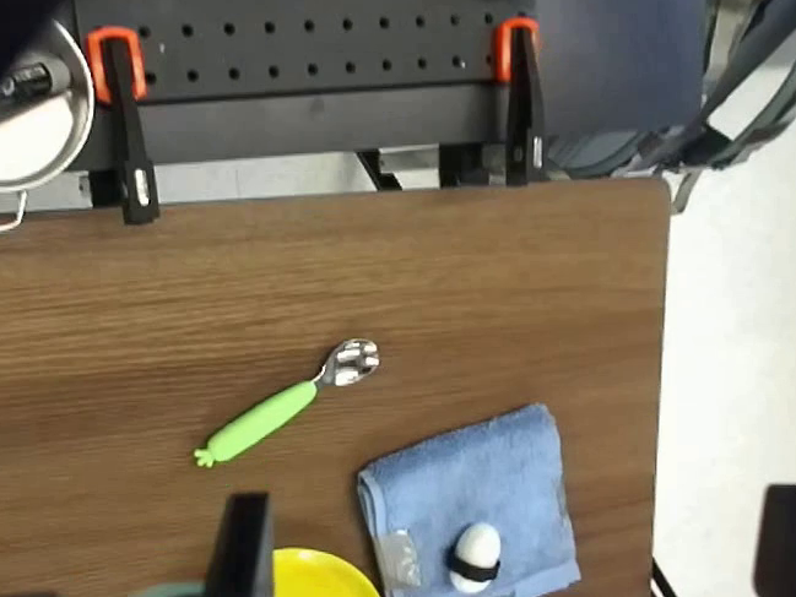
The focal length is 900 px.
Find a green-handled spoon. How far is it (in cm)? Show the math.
Location: (355, 358)
Opposite edges: (197, 464), (376, 345)
Size in the image = sqrt((376 - 197)^2 + (464 - 345)^2) = 215 px
True size: about 15.1 cm
Depth = focal length * true size / size in the image = 900 * 15.1 / 215 = 63.2 cm
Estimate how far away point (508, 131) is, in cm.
59.8
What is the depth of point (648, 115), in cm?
65.7
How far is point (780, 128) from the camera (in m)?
1.25
